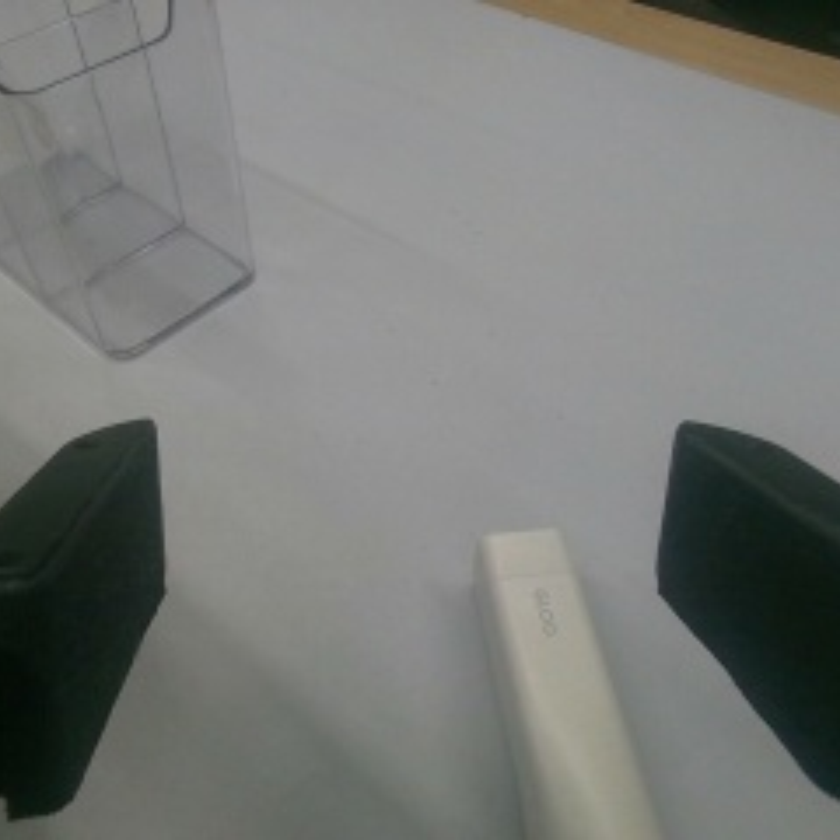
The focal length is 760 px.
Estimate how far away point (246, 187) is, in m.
0.30
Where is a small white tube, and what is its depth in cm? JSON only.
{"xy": [582, 796], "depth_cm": 13.1}
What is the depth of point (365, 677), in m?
0.17
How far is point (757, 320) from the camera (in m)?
0.24
